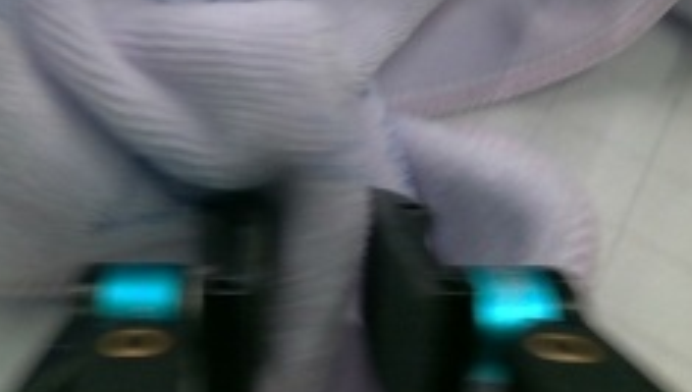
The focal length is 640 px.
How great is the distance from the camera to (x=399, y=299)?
0.275 ft

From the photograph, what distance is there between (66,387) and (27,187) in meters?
0.03

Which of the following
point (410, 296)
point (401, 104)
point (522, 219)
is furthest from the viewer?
point (401, 104)

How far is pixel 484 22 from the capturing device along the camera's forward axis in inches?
5.95

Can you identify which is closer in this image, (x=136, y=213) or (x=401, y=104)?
(x=136, y=213)

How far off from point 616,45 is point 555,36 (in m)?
0.02

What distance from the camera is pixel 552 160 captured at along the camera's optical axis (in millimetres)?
147

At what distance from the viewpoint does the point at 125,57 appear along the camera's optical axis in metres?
0.08

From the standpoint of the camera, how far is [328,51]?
0.08m

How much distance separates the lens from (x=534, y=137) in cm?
14.8

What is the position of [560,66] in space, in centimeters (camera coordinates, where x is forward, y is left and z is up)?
(15.8, -4.9, 3.0)

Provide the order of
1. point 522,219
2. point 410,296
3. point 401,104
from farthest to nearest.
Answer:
point 401,104, point 522,219, point 410,296

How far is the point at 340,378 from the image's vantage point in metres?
0.09

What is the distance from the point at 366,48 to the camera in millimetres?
122

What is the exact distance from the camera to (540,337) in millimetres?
75

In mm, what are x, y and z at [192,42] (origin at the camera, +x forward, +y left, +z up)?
(80, 20, 20)

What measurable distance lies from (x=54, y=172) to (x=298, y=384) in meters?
0.04

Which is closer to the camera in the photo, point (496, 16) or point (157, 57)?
point (157, 57)

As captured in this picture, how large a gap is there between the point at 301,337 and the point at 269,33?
4.2 centimetres

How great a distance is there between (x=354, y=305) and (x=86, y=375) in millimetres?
43

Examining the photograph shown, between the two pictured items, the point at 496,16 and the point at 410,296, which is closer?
the point at 410,296

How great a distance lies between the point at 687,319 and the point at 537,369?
81 millimetres

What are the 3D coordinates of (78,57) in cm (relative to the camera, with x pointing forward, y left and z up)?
(7.8, 3.4, 1.8)
